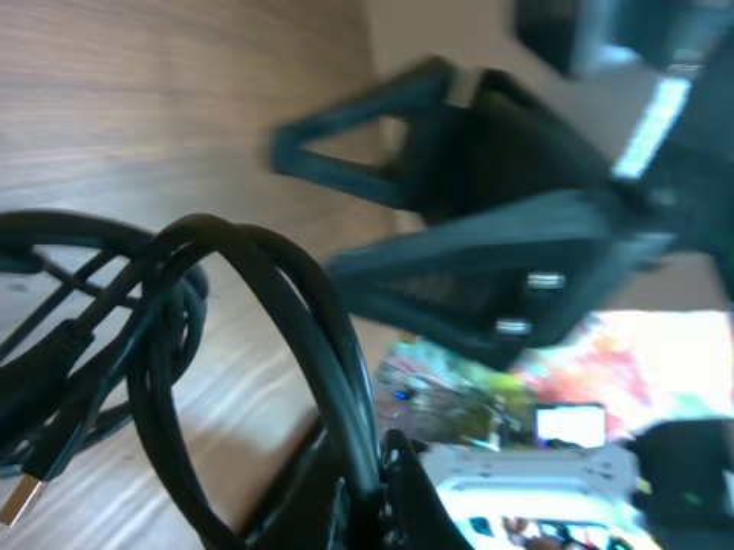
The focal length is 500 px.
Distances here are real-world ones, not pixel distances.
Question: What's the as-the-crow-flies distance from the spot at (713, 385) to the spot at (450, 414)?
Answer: Around 122.6 cm, point to point.

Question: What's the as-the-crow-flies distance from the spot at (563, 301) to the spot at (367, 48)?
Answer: Around 83.0 cm, point to point.

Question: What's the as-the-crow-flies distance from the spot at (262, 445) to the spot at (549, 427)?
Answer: Around 234.6 cm, point to point.

